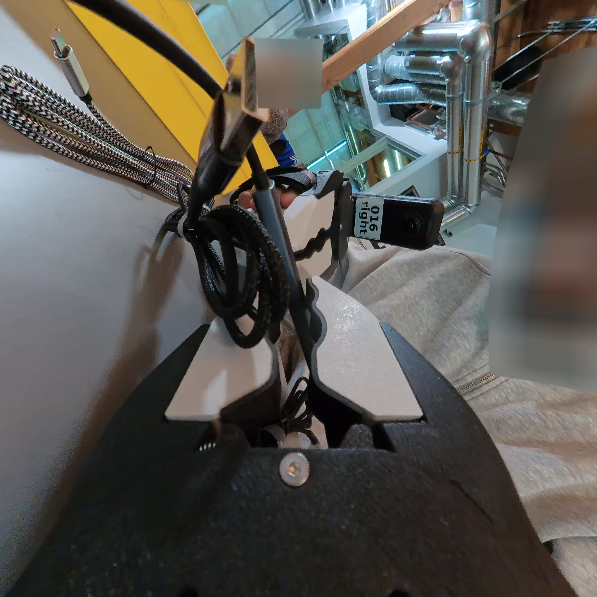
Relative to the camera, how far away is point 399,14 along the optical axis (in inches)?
83.97

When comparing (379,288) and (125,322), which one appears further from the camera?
(379,288)

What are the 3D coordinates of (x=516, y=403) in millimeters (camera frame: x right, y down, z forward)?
(239, 114, 274)

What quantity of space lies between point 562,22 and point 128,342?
12.394 feet

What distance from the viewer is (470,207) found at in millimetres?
2832

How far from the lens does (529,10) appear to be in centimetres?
223.6

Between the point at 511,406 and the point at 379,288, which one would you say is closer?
the point at 511,406

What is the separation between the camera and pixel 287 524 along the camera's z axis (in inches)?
1.69

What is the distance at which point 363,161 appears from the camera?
12.402 feet

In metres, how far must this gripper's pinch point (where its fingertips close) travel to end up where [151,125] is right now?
0.29

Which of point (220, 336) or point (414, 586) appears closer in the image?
point (414, 586)

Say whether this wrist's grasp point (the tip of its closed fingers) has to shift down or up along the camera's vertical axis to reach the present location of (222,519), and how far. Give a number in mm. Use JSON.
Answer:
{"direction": "down", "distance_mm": 48}

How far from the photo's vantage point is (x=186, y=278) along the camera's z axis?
193 mm

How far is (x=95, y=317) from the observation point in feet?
0.36

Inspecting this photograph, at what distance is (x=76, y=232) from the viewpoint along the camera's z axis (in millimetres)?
124

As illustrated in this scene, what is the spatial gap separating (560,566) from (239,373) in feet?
1.11

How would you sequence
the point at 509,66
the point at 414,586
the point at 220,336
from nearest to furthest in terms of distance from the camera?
the point at 414,586 < the point at 220,336 < the point at 509,66

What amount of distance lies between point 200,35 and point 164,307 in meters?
0.31

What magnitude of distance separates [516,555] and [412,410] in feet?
0.09

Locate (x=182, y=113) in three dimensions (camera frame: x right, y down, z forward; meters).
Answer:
(-0.146, -0.233, 0.316)

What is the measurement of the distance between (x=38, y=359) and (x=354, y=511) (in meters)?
0.11

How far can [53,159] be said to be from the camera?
134 mm

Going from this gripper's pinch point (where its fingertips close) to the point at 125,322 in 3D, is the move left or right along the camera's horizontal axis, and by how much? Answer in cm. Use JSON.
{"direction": "left", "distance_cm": 8.4}

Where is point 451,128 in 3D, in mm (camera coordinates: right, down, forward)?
(1502, -1663, 2451)

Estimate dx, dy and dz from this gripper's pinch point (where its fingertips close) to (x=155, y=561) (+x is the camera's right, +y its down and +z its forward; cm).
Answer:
(-2.1, 5.1, -10.5)

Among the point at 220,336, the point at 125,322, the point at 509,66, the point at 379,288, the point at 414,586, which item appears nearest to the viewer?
the point at 414,586

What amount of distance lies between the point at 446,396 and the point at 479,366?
0.30 m
